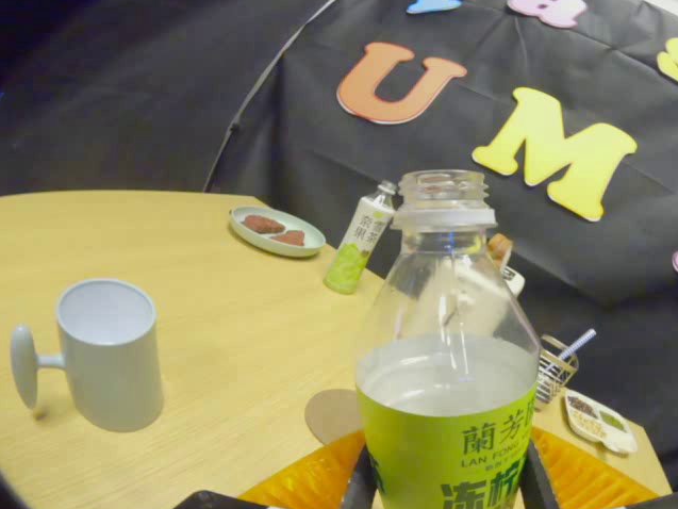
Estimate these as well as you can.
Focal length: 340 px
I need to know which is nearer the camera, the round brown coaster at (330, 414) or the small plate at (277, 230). The round brown coaster.
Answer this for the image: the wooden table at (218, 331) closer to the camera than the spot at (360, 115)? Yes.
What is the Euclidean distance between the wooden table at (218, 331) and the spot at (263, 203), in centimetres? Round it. 63 centimeters.
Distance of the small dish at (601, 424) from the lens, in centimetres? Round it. 36 centimeters.
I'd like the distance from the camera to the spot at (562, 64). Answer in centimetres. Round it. 62 centimeters.
